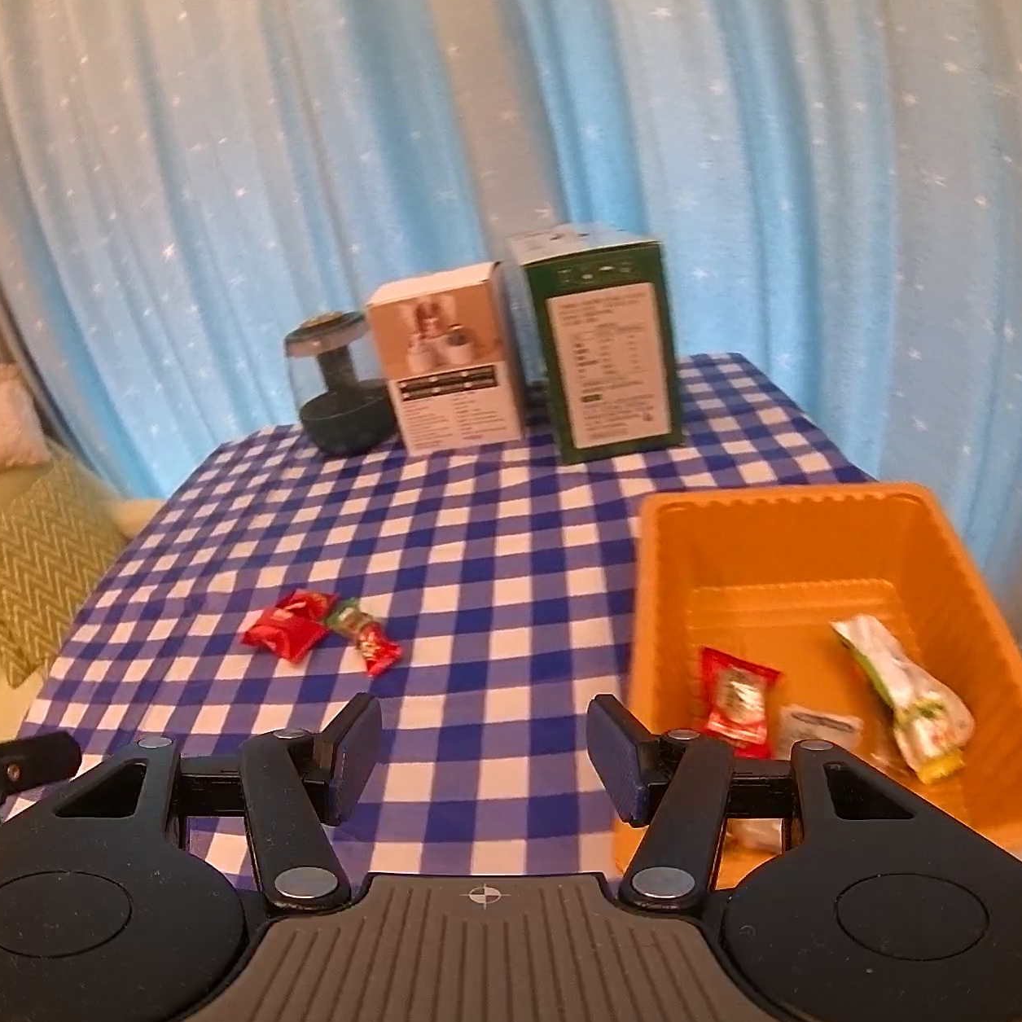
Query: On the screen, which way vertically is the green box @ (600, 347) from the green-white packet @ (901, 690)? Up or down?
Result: Up.
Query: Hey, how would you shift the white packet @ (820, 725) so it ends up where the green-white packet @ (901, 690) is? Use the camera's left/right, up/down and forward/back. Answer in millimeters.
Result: Right 51 mm, up 16 mm and back 7 mm.
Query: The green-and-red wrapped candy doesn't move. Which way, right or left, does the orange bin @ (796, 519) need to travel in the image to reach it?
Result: Left.
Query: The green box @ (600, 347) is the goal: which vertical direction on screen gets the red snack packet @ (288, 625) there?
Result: Up.
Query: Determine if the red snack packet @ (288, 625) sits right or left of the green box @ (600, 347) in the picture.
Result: Left.
